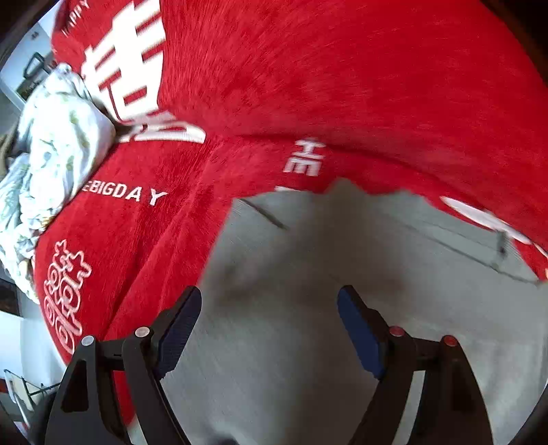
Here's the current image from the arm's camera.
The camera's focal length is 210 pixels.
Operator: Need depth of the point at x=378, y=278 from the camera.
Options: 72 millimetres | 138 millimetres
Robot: 138 millimetres
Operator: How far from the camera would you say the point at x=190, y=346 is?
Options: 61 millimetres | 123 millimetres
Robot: 123 millimetres
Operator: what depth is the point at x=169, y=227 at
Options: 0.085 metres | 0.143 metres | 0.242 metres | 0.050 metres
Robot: 0.242 metres
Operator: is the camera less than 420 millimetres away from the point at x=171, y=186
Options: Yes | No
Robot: Yes
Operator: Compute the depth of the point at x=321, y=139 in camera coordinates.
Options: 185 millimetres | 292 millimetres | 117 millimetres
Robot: 185 millimetres
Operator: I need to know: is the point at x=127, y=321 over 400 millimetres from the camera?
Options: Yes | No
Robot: No
